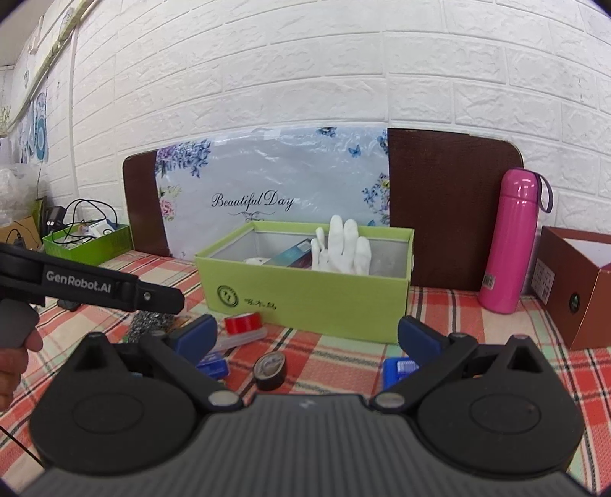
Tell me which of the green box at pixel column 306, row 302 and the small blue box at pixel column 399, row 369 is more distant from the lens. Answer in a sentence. Checking the green box at pixel column 306, row 302 against the small blue box at pixel column 399, row 369, the farther from the camera turns out to be the green box.
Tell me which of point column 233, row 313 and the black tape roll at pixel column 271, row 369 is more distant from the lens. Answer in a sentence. Checking point column 233, row 313 against the black tape roll at pixel column 271, row 369, the farther from the camera turns out to be point column 233, row 313.
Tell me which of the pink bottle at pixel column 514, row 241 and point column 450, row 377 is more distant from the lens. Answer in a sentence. Checking the pink bottle at pixel column 514, row 241 against point column 450, row 377, the farther from the camera turns out to be the pink bottle at pixel column 514, row 241.
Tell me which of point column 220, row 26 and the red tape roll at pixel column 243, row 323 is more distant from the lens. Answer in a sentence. Checking point column 220, row 26 against the red tape roll at pixel column 243, row 323, the farther from the camera turns out to be point column 220, row 26.
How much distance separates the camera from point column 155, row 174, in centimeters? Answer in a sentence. From the lens, point column 155, row 174 is about 56.7 centimeters away.
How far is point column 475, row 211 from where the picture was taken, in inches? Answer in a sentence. Point column 475, row 211 appears at a camera distance of 14.7 inches.
